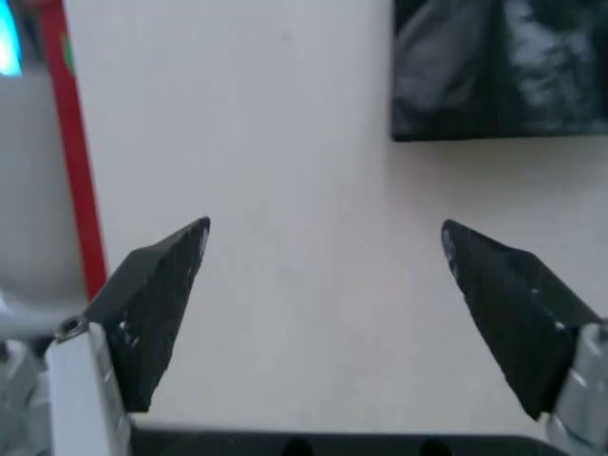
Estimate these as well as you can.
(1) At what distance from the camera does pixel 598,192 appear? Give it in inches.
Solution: 14.2
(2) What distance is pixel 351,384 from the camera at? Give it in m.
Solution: 0.465
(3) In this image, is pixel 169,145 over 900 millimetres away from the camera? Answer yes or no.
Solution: No.
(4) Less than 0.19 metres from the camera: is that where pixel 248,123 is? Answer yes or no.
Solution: No.
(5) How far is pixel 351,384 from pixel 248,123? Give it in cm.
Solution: 31.9
